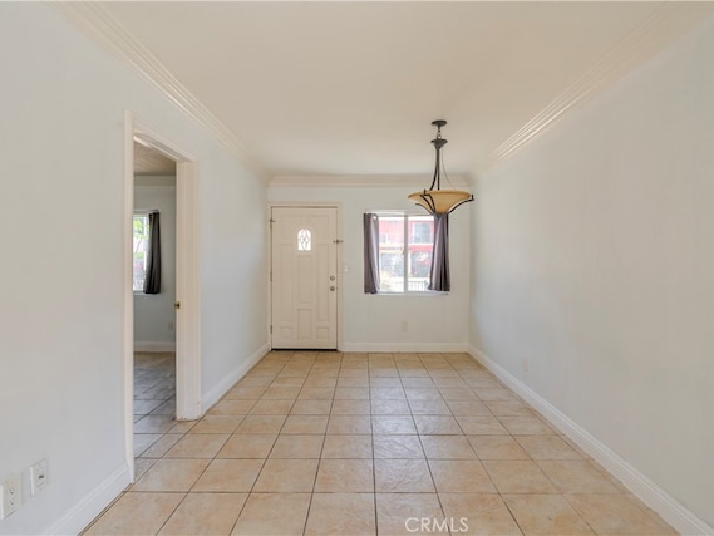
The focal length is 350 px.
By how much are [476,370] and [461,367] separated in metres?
0.20

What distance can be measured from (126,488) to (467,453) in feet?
6.49

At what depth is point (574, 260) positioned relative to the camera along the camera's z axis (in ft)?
7.86

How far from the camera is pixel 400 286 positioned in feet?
16.1

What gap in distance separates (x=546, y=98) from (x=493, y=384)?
2.62 meters

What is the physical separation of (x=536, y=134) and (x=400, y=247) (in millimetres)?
2355

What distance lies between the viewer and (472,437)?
8.12 ft

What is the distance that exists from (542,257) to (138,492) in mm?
3092

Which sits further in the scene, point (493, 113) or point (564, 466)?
point (493, 113)

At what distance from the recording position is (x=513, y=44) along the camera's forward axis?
181 cm

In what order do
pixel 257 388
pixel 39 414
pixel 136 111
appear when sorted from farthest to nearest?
pixel 257 388 > pixel 136 111 > pixel 39 414

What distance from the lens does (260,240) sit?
4521mm

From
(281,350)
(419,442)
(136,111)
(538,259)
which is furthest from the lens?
(281,350)

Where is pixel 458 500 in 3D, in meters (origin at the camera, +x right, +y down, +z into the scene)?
(0.53, 1.20, 1.82)

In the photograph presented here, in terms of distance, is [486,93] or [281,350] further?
[281,350]

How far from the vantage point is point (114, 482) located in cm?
187

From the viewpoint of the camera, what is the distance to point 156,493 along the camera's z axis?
1914 mm

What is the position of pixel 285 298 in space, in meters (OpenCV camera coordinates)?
(-0.98, 0.41, 4.92)

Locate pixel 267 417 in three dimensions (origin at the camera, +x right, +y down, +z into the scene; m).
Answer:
(-0.70, 1.19, 2.84)

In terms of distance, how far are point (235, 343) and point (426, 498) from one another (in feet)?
8.06

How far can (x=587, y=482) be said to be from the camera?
6.37 feet

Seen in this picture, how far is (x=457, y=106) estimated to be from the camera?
8.34 ft

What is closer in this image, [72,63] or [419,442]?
[72,63]
